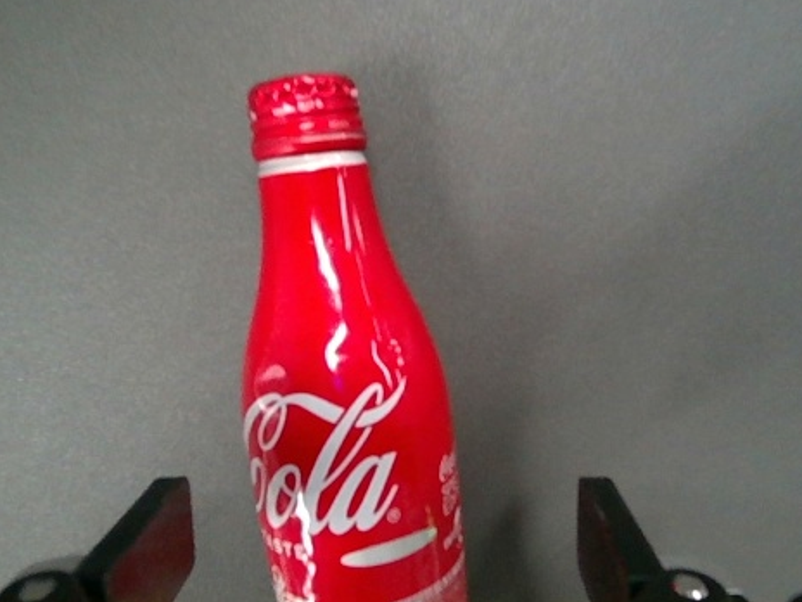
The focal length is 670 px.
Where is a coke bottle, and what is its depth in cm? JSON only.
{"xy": [348, 429], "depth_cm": 14.3}
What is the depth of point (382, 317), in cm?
15.1
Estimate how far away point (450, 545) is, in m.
0.16
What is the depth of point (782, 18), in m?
0.18
